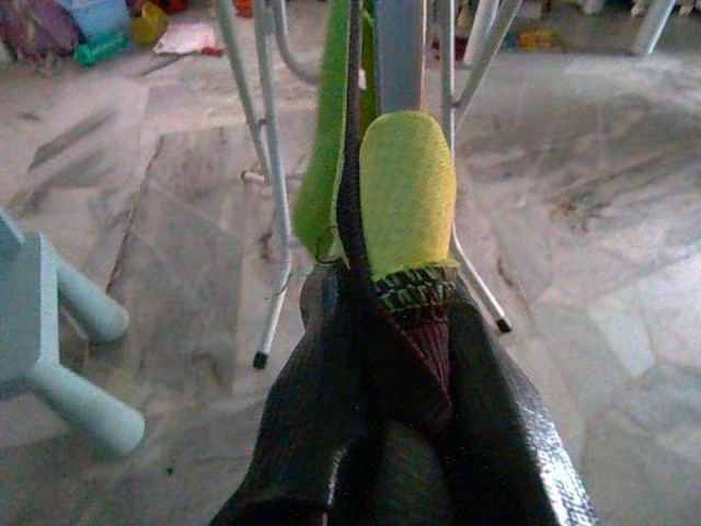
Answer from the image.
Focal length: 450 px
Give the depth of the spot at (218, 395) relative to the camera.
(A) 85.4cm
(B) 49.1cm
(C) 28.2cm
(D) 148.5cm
(A) 85.4cm
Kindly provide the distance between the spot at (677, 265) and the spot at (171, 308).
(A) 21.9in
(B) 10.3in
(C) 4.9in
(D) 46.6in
(D) 46.6in
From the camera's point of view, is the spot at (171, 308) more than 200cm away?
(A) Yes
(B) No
(B) No
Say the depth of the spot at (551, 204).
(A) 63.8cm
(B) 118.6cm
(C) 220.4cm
(B) 118.6cm
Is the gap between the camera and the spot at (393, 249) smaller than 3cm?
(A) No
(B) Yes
(A) No
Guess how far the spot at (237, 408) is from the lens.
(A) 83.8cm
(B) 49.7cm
(A) 83.8cm
